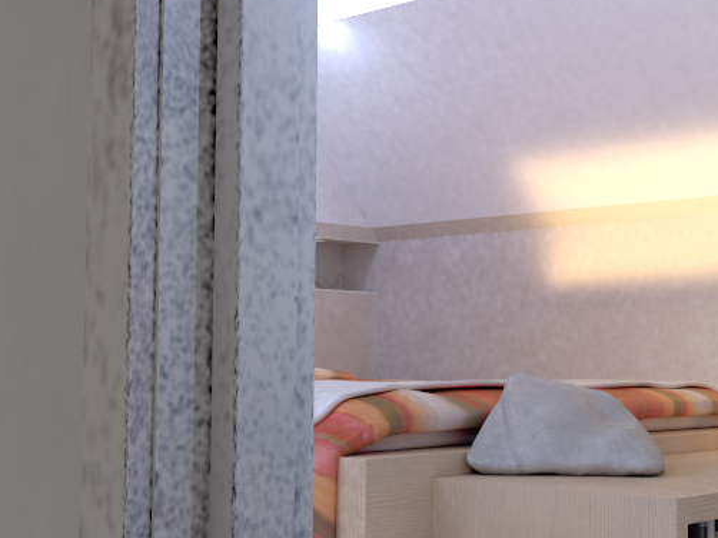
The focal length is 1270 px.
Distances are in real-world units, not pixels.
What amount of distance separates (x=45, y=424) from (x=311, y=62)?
57 centimetres

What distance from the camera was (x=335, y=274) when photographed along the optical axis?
7296mm

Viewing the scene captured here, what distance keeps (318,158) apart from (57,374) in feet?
17.7

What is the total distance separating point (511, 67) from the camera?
5715 mm

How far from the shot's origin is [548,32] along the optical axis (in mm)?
5457

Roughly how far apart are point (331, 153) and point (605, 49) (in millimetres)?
1939

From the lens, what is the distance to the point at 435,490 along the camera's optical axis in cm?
288

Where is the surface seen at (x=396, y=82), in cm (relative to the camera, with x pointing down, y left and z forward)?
(-91, -19, 619)

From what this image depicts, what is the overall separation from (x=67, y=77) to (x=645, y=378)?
469 centimetres

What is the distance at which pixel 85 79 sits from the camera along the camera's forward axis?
4.88ft

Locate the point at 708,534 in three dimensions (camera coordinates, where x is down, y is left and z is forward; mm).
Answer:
(565, -744, 2651)

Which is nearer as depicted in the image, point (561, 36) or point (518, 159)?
point (561, 36)

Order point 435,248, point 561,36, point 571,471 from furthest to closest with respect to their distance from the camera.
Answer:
point 435,248 → point 561,36 → point 571,471

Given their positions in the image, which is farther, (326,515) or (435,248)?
(435,248)

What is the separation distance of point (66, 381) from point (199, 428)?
39 centimetres

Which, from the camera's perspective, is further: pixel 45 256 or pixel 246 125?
pixel 45 256

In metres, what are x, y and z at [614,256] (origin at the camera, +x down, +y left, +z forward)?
(-0.06, -1.22, 5.99)

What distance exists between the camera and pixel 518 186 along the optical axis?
6.21m

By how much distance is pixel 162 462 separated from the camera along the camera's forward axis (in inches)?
43.7

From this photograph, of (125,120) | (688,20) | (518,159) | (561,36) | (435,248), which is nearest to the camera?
(125,120)

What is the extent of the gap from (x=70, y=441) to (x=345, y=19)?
484 centimetres

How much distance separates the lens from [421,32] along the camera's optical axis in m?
5.88

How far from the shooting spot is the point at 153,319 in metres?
1.11
